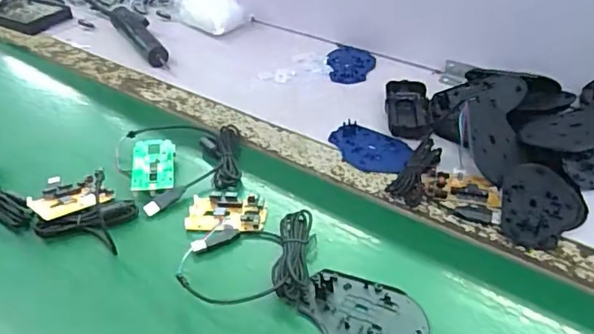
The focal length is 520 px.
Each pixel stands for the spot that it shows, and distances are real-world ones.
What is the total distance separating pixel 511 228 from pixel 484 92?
0.667ft

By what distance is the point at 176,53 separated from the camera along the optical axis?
0.874m

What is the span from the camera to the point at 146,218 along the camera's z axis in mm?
545

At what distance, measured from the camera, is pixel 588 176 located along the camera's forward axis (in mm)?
543

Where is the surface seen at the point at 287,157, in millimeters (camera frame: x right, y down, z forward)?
(-12, -11, 613)

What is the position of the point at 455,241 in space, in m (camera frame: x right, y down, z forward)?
(0.151, 0.071, 0.496)

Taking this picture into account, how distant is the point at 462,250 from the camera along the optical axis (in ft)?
1.601

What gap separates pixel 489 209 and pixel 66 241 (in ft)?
1.390

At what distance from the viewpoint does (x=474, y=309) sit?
43.5 centimetres

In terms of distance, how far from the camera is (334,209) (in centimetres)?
53.9

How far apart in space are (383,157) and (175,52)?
1.461 feet

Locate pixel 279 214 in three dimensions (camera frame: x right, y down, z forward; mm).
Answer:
(-18, 49, 532)

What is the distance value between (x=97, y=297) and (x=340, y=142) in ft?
1.037

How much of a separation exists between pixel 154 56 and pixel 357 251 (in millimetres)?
494

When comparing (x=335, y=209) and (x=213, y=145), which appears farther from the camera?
(x=213, y=145)

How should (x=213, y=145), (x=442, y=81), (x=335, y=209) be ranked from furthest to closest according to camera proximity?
(x=442, y=81)
(x=213, y=145)
(x=335, y=209)

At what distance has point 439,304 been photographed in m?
0.440

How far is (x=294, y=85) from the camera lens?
763 millimetres

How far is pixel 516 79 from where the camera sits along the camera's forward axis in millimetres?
641

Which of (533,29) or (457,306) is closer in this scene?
(457,306)

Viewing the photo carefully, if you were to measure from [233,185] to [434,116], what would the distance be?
0.269 meters

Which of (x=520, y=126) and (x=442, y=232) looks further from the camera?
(x=520, y=126)

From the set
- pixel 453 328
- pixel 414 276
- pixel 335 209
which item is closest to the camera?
pixel 453 328
